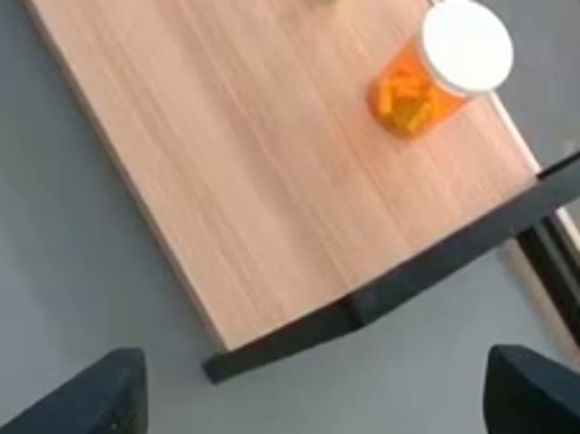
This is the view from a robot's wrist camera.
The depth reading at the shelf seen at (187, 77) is 40 centimetres.
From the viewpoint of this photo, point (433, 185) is 42 centimetres away.
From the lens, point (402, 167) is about 42 centimetres away.
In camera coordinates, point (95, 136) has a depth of 42 centimetres.
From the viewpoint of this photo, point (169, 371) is 40 centimetres away.
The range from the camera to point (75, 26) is 39 centimetres.
